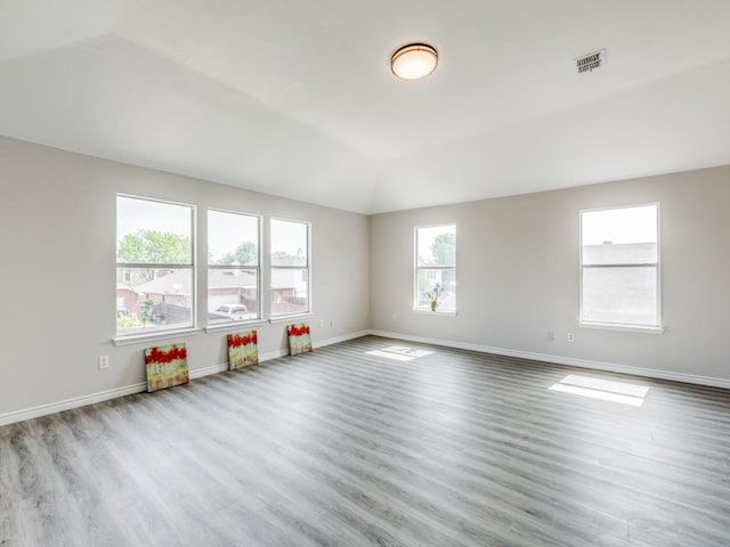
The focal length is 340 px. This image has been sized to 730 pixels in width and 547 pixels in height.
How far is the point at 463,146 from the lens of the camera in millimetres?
4660

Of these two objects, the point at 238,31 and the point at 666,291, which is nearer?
the point at 238,31

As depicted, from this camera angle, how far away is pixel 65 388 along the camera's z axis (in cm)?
339

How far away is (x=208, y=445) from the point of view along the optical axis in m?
2.70

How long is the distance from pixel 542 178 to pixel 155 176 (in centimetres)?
505

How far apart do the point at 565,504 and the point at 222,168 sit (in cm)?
471

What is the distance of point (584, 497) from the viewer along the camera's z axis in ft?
6.70

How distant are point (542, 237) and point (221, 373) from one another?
497 centimetres

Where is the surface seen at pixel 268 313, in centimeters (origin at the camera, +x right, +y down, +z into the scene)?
(-150, 63, 532)

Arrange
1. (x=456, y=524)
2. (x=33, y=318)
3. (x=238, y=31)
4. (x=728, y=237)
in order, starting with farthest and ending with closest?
(x=728, y=237)
(x=33, y=318)
(x=238, y=31)
(x=456, y=524)

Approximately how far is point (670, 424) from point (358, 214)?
544 cm

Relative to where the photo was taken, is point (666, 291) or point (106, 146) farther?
point (666, 291)

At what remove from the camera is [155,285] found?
13.5 feet

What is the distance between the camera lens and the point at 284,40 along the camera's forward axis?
2639 millimetres

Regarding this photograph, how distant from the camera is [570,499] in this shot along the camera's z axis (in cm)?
202

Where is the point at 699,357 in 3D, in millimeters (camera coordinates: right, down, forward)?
(3985, 998, 4066)

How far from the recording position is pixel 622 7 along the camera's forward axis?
233cm

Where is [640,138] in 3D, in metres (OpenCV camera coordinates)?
(3.08, -1.51, 3.82)

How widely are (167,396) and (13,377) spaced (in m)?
1.28

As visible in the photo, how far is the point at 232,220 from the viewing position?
4.91 m

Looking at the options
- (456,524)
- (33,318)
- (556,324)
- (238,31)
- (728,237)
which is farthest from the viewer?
(556,324)

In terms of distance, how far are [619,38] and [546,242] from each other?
289cm
